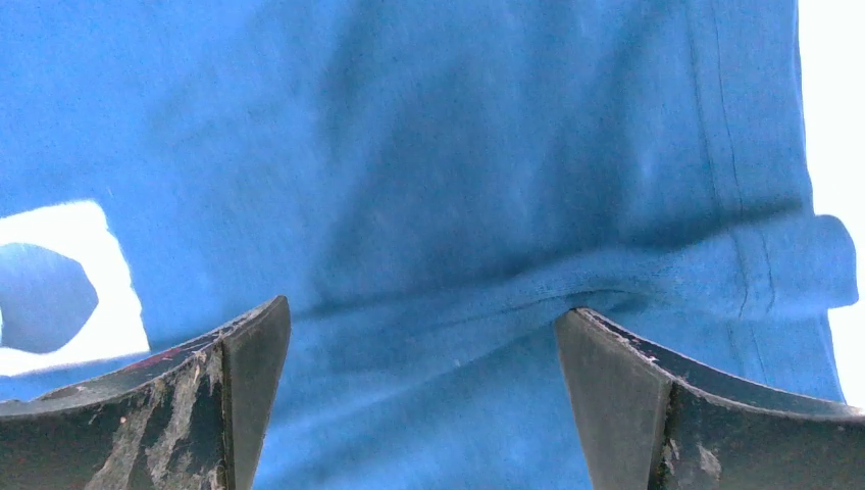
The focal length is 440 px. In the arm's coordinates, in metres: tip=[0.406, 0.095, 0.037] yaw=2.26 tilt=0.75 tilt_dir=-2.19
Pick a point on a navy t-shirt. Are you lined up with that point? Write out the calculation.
Navy t-shirt: at (455, 168)
Where the gripper would land if lowered vertically: (431, 297)
Gap right in the image ≈ 0.008 m
Gap up in the image ≈ 0.046 m
Image right, in the arm's axes = (cos(yaw), sin(yaw)) = (cos(2.26), sin(2.26)) = (-0.636, 0.772)
Image up, in the arm's axes = (-sin(yaw), cos(yaw)) = (-0.772, -0.636)
Move = gap right * image right + gap up * image up = 0.008 * (-0.636, 0.772) + 0.046 * (-0.772, -0.636) = (-0.041, -0.023) m
Target = tip + move = (0.406, 0.095) + (-0.041, -0.023) = (0.365, 0.072) m
Distance to move = sqrt((-0.041)^2 + (-0.023)^2) = 0.047 m
Lined up (within 0.02 m)? 0.047 >= 0.02, so no
